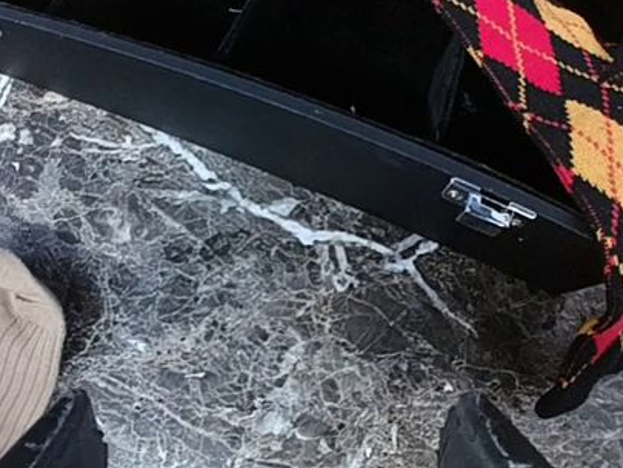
How much distance lies between pixel (128, 180) and pixel (357, 310), point to point (cm)? -> 12.3 centimeters
Work out how far the black case located at (251, 116) is from pixel (166, 464). (in cm) -> 15.1 centimeters
Estimate the distance between the camera and pixel (406, 339). (in cm) -> 22.6 centimeters
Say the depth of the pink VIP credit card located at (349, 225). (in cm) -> Not found
